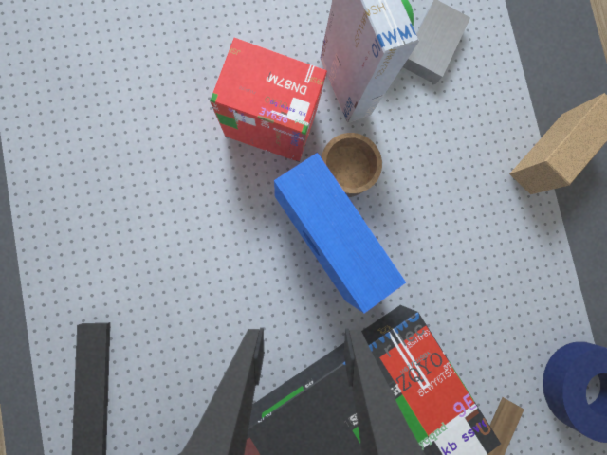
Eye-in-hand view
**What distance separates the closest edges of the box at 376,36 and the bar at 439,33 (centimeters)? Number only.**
4.2

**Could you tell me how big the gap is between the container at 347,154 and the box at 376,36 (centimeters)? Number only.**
1.6

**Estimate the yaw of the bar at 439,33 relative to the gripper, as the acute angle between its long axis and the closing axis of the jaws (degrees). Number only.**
64

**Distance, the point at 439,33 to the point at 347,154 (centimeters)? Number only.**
13.0

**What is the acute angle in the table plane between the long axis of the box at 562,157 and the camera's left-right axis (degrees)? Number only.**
46

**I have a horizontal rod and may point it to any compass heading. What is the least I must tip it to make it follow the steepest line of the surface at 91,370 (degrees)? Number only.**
0

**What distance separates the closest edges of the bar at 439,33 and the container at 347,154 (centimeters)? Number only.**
8.2

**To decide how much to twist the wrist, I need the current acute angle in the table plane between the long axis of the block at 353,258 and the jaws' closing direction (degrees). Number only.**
55

